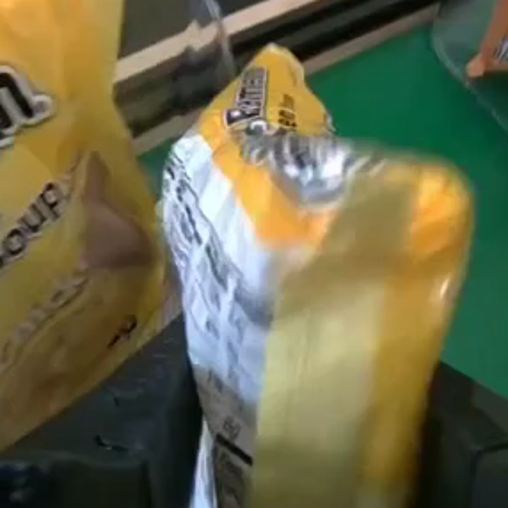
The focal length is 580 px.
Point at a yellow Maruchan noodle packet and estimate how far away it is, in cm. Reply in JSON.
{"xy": [317, 228], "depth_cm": 6.5}
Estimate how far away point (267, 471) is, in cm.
7.0
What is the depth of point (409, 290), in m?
0.066
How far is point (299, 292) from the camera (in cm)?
6.5
